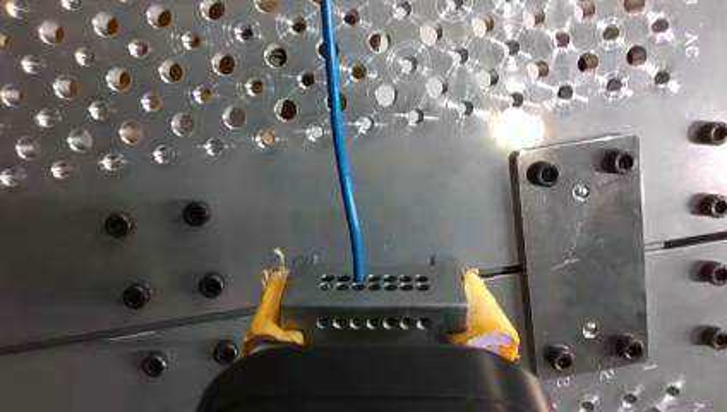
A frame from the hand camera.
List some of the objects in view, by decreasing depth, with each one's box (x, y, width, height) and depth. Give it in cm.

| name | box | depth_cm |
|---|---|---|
| black bolt | [616, 333, 29, 27] | 22.5 |
| black bolt | [545, 345, 29, 28] | 22.2 |
| black bolt | [213, 340, 25, 26] | 22.0 |
| black bolt | [141, 352, 27, 26] | 21.8 |
| dark metal plate | [513, 136, 133, 242] | 21.6 |
| black bolt | [197, 273, 28, 26] | 21.3 |
| black bolt | [122, 283, 31, 26] | 21.0 |
| black bolt | [604, 149, 34, 26] | 20.8 |
| black bolt | [182, 201, 29, 26] | 20.6 |
| black bolt | [105, 213, 30, 26] | 20.5 |
| black bolt | [526, 161, 33, 26] | 20.3 |

